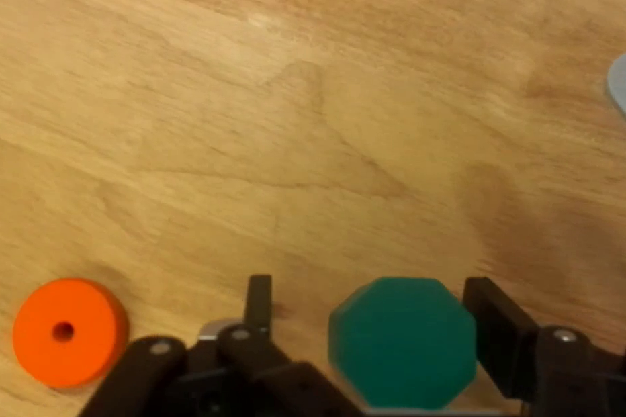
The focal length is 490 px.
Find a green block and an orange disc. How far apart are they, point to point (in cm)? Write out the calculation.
Green block: pixel (401, 324), depth ≈ 13.3 cm
Orange disc: pixel (70, 330), depth ≈ 17.2 cm
Gap in the image plane ≈ 10.6 cm
Depth gap = 17.2 - 13.3 = 3.9 cm
Straight-line distance = sqrt(gap in the image plane^2 + depth gap^2) = sqrt(10.6^2 + 3.9^2) = 11.3 cm
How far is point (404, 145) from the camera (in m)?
0.18
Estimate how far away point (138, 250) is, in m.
0.18
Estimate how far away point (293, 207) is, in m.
0.18
